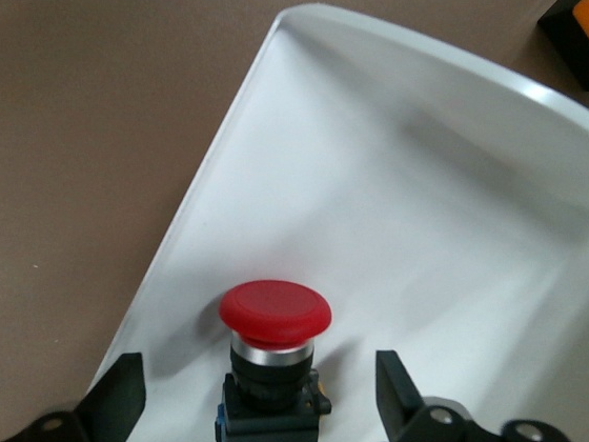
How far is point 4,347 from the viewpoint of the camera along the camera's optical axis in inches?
11.66

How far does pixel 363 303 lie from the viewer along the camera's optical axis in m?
0.177

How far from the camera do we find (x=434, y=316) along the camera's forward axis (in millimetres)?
183

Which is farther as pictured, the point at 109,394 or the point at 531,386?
the point at 531,386

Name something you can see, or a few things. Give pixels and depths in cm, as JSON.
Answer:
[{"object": "button", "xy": [275, 362], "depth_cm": 14.2}]

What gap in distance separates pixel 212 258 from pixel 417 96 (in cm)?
9.4

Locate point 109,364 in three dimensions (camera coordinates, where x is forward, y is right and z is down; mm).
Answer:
(162, -74, 57)

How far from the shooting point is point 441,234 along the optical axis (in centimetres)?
17.2

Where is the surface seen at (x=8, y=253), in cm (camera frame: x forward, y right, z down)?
(28.2, -20.2, 2.3)

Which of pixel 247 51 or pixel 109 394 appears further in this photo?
pixel 247 51

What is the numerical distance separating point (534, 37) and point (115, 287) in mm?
374

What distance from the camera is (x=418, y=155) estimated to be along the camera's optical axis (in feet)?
0.517

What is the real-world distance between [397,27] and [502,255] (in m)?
0.112

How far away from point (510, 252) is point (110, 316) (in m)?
0.272

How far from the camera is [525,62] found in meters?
0.317

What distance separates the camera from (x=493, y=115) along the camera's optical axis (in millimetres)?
125

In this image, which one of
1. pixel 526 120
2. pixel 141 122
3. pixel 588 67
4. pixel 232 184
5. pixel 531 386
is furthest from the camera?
pixel 588 67

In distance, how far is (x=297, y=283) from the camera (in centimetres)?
16.1
